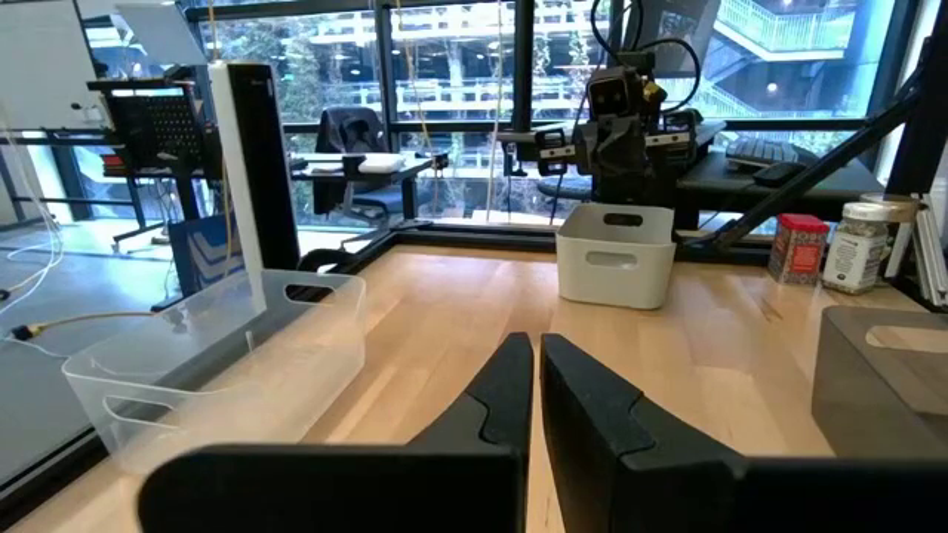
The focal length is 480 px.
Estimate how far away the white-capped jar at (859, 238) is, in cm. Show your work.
Real size ≈ 10.8 cm
Edge pixels: (845, 292), (869, 204)
Size in pixels = √((869 - 845)² + (292 - 204)²) = 91 px
Distance = focal length × real size / size in pixels = 480 × 10.8 / 91 = 57.0 cm
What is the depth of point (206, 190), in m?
2.818
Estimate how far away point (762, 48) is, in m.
3.104
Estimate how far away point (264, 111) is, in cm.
129.9
